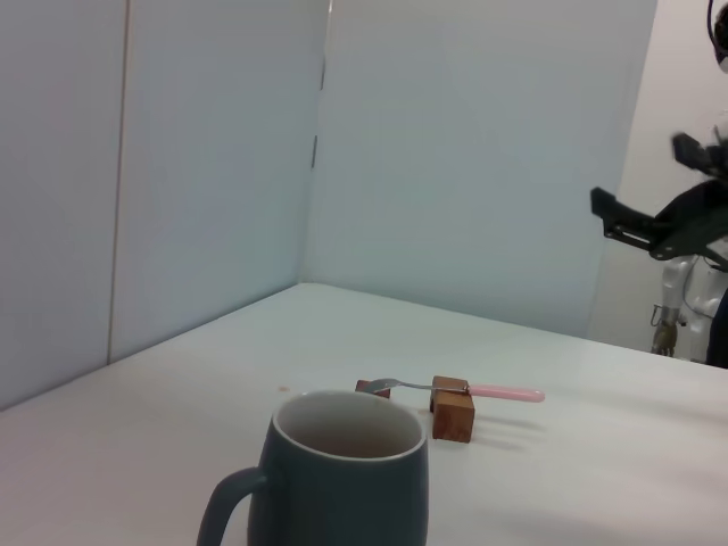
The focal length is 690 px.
Question: Estimate how far from the lens the spot at <324, 107> is.
[1] 94cm
[2] 62cm
Answer: 1

Question: Is the camera more than 45cm away from the spot at <274, 107>?
[1] No
[2] Yes
Answer: 2

Question: Tell which is farther away: the spot at <167, 288> or the spot at <476, 291>.
[1] the spot at <476, 291>
[2] the spot at <167, 288>
Answer: 1

Question: depth of the spot at <647, 159>
[1] 533cm
[2] 246cm
Answer: 2

